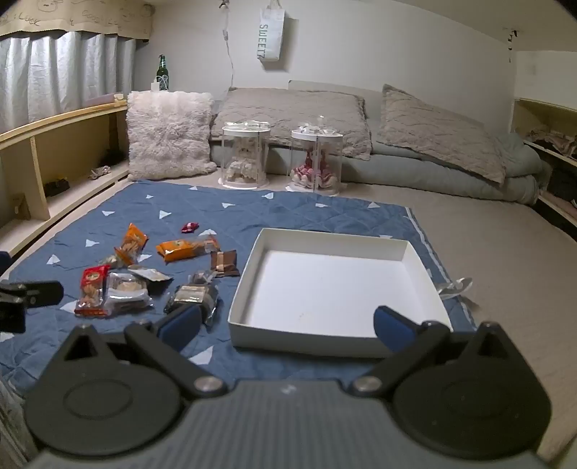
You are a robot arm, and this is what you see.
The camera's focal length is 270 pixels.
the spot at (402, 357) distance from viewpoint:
7 centimeters
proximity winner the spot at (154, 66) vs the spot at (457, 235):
the spot at (457, 235)
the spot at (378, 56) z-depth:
111 centimeters
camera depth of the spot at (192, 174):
99 centimeters
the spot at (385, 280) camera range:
50 centimeters
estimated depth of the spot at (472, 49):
97 centimeters
